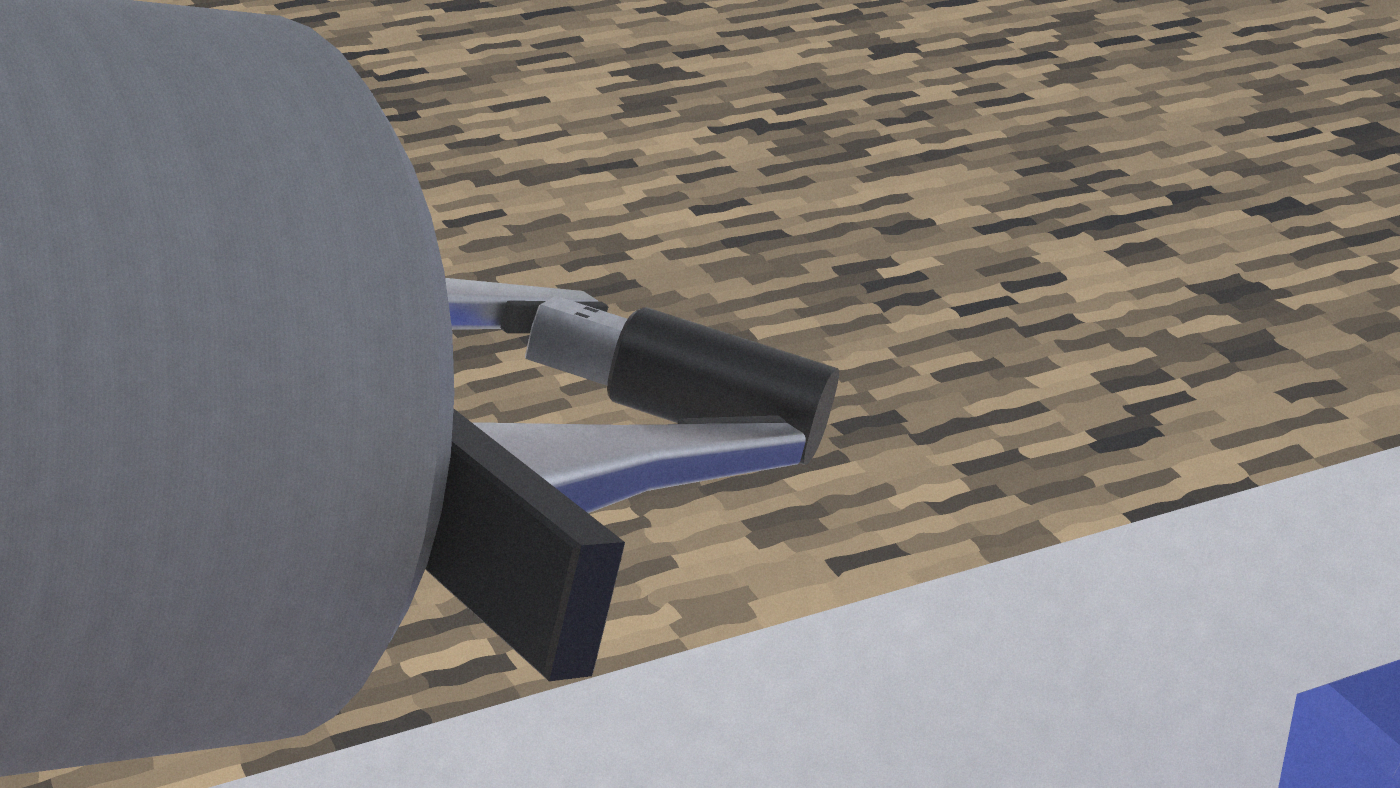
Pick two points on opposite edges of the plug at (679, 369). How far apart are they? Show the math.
True size ≈ 4.0 cm
Edge pixels: (533, 322), (827, 418)
Size in the image = √((827 - 533)² + (418 - 322)²) = 309 px
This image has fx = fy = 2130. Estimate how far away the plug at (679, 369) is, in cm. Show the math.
Depth = focal length × true size / size in the image = 2130 × 4.0 / 309 = 27.6 cm
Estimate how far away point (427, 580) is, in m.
2.162
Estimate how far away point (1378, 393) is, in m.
2.509
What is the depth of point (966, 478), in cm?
233.9
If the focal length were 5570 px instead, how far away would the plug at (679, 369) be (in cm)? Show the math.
Depth = focal length × true size / size in the image = 5570 × 4.0 / 309 = 72.1 cm
